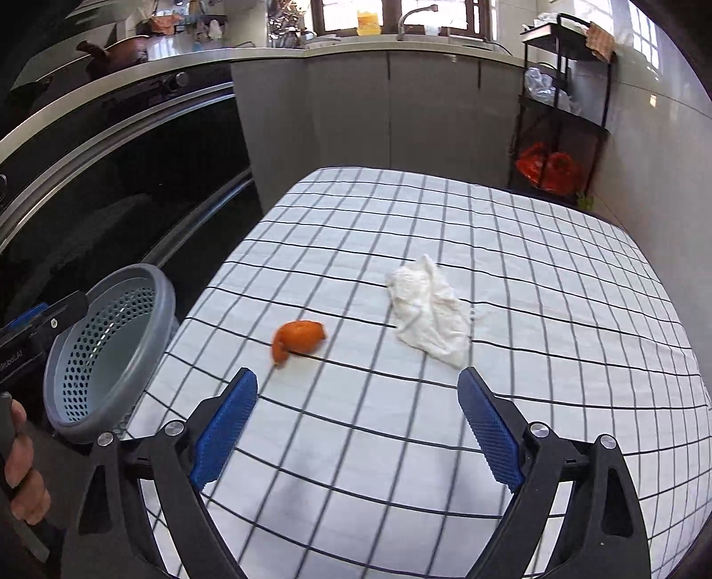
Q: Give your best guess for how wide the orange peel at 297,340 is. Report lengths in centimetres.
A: Maybe 2.9 centimetres.
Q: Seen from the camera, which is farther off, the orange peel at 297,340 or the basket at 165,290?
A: The basket is the more distant one.
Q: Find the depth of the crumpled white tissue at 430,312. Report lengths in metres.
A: Depth: 0.229 metres.
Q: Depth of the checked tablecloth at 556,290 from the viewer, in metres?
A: Roughly 0.258 metres from the viewpoint.
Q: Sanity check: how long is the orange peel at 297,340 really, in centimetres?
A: My estimate is 4.8 centimetres.
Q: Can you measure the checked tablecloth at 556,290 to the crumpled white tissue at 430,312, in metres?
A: It comes to 0.174 metres.
